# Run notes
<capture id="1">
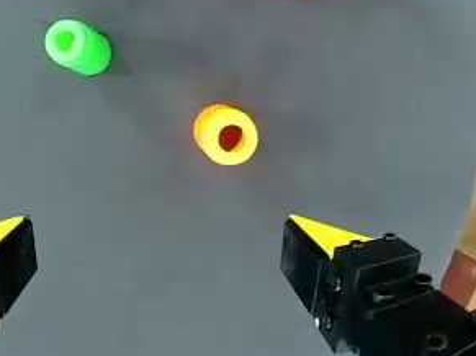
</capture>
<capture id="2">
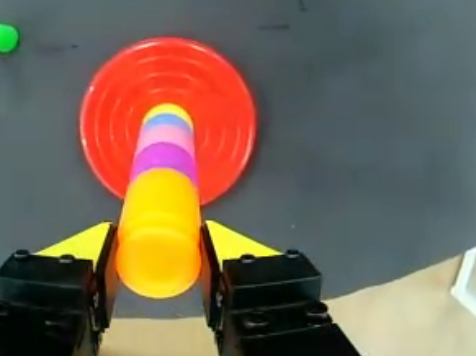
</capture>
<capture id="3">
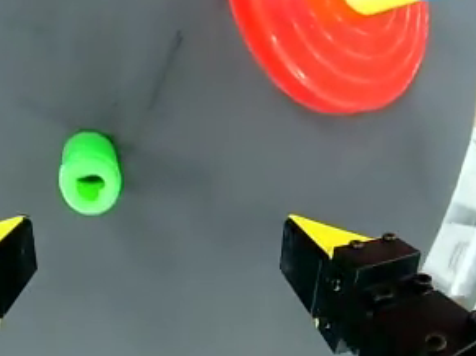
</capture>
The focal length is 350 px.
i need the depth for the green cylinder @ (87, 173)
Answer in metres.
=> 0.117 metres
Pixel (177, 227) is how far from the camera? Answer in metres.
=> 0.197 metres
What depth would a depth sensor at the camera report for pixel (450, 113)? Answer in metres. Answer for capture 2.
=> 0.389 metres
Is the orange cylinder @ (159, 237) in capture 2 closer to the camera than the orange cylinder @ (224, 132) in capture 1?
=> yes
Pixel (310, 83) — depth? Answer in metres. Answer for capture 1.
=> 0.221 metres
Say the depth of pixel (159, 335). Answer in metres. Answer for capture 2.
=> 1.240 metres
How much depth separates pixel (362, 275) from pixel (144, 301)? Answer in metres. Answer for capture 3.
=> 0.125 metres
